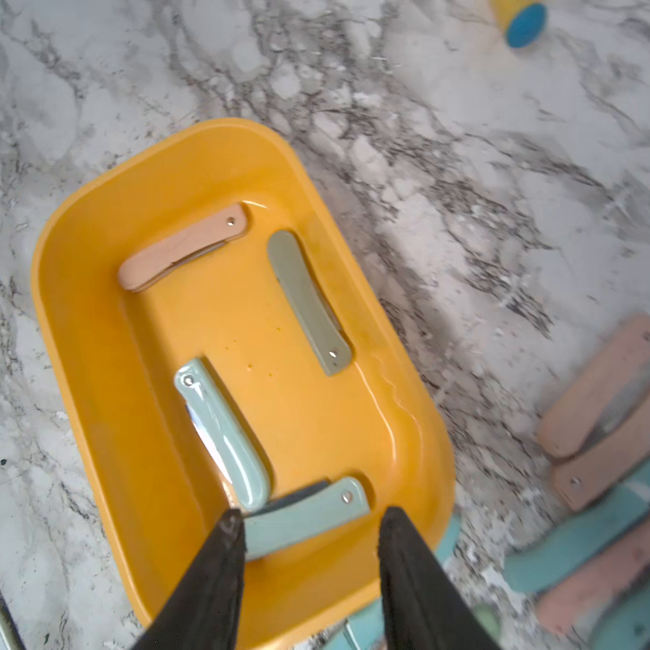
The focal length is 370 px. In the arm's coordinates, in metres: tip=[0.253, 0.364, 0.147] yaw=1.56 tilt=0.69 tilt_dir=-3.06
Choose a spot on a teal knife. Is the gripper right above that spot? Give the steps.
Teal knife: at (320, 510)
Where the gripper would land: (320, 463)
Error right in the picture ≈ 0.000 m
Error up in the picture ≈ -0.024 m
Picture right, in the arm's axes = (cos(yaw), sin(yaw)) = (cos(1.56), sin(1.56)) = (0.011, 1.000)
Picture up, in the arm's axes = (-sin(yaw), cos(yaw)) = (-1.000, 0.011)
Move = error right × picture right + error up × picture up = 0.000 × (0.011, 1.000) + (-0.024) × (-1.000, 0.011) = (0.024, 0.000) m
Goal = tip + move = (0.253, 0.364) + (0.024, 0.000) = (0.277, 0.364) m
Length of the move = √(0.024² + 0.000²) = 0.024 m
Lined up (within 0.02 m)? 0.024 ≥ 0.02, so no
